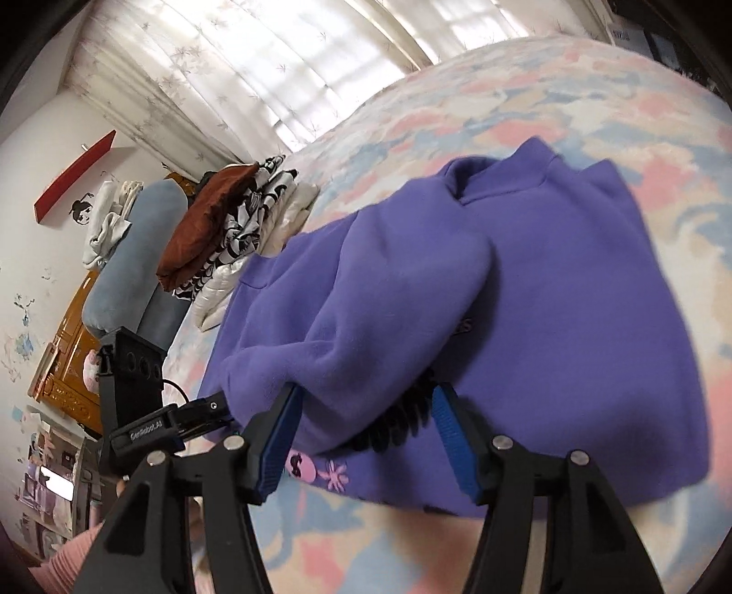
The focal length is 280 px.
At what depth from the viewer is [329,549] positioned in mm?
139

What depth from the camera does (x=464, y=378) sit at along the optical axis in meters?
0.147

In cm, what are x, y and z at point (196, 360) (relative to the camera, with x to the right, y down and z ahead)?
(-36.2, 9.8, 50.8)

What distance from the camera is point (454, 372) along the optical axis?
0.151m

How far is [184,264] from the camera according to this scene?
0.433 m

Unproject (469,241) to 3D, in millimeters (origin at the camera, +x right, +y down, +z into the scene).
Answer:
(65, -47, 167)

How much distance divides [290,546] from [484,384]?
188mm

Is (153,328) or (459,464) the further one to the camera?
(153,328)

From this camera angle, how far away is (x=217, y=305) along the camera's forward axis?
1.642ft

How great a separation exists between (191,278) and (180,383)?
233mm

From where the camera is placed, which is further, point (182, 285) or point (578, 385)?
point (182, 285)

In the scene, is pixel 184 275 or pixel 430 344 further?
pixel 184 275

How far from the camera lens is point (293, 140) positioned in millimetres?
1227

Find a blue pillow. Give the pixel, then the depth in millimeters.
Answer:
[133, 260], 659 millimeters

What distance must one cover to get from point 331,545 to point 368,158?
0.581 metres

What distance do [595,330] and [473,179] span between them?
0.175m

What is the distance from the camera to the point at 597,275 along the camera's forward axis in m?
0.127

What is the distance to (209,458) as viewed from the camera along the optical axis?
64mm
